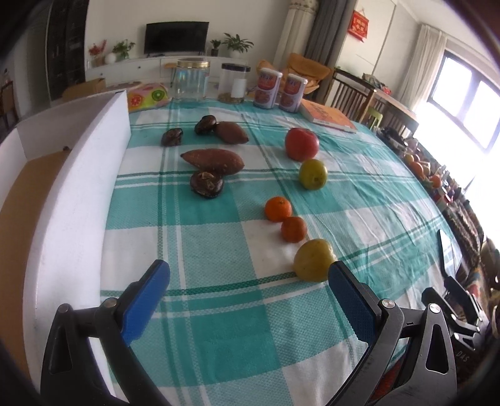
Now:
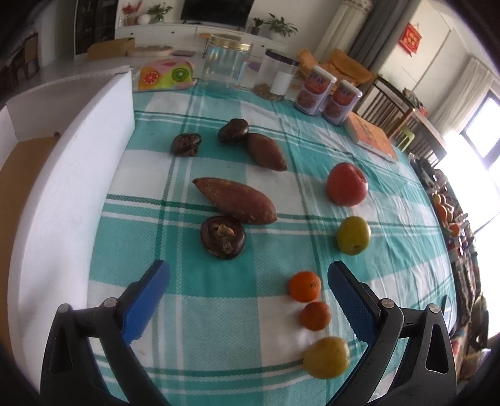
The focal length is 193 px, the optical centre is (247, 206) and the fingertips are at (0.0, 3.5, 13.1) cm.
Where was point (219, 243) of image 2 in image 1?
[204, 183]
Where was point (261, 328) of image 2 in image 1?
[249, 244]
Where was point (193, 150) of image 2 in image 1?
[177, 139]
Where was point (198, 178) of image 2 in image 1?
[184, 153]
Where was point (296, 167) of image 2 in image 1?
[258, 141]
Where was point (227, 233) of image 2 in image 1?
[208, 177]
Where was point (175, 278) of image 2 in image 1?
[174, 215]
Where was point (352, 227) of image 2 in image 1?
[310, 166]
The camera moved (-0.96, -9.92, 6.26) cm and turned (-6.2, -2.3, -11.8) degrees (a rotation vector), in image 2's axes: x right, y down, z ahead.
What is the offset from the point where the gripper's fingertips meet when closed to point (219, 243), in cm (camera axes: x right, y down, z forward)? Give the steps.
In image 1: (204, 183)
Lens distortion: small
Corrected for the turn = (204, 183) rotated by (6.2, 2.3, 11.8) degrees = (219, 154)
Shift in y = 154 - 243 = -89 px
Pixels from centre = 154 - 206 = -52 px
Depth = (focal length * move down - pixels from centre * move ahead) / shift = (193 * (-9.92) - (-52) * 6.26) / (-89) = (-1914.56 - (-325.52)) / (-89) = -1589.04 / (-89) = 17.9 cm
Right of the camera = (x - centre x) * depth / focal length = (219 - 247) * 17.9 / 193 = -2.6 cm
Down from the camera = (y - centre y) * depth / focal length = (243 - 206) * 17.9 / 193 = 3.4 cm
Offset = (right, down, depth) - fingertips = (-2.6, 3.4, 17.9) - (0.0, 3.5, 13.1) = (-2.6, -0.1, 4.8) cm
If I closed now, would that point be between the fingertips? no
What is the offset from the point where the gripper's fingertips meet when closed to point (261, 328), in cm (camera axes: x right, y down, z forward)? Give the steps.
In image 1: (249, 244)
Lens distortion: too large to triangulate
Depth by eye ~ 16.2 cm
Right of the camera ~ 1.4 cm
Down from the camera ~ 11.9 cm
Offset = (right, down, depth) - fingertips = (1.4, 11.9, 16.2) - (0.0, 3.5, 13.1) = (1.4, 8.4, 3.1) cm
If I closed now, would that point be between the fingertips? no
